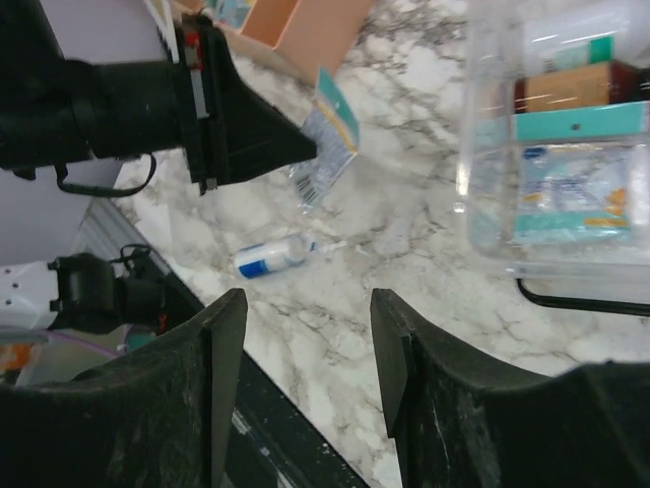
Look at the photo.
<question>Pixel <570, 22> — depth?</question>
<answer>27.8 cm</answer>
<question>For my depth test, please say which of pixel <180, 248> and pixel <534, 57> is the farther object.</question>
<answer>Pixel <180, 248></answer>
<question>Who is nearer to the camera, pixel <205, 315> or pixel <342, 247>?</question>
<answer>Pixel <205, 315></answer>
<question>How much distance lies between pixel <342, 247> and pixel <534, 57>, point to point?</question>
<answer>22.9 cm</answer>
<question>Depth to pixel <267, 451>, please.</question>
<answer>42.8 cm</answer>
